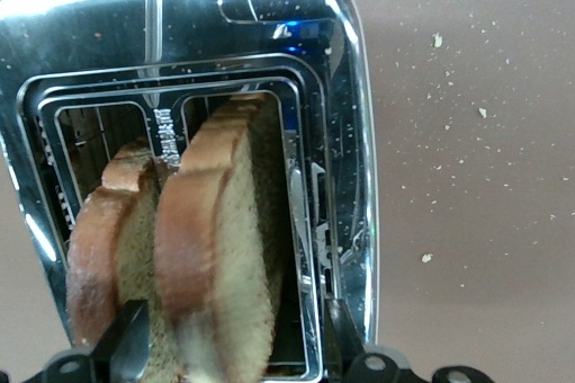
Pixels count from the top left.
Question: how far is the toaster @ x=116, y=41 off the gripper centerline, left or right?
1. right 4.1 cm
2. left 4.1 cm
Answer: 2

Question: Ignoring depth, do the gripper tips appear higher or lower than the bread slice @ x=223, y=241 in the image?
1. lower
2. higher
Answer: 1

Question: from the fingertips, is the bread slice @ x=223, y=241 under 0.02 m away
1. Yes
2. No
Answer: 2

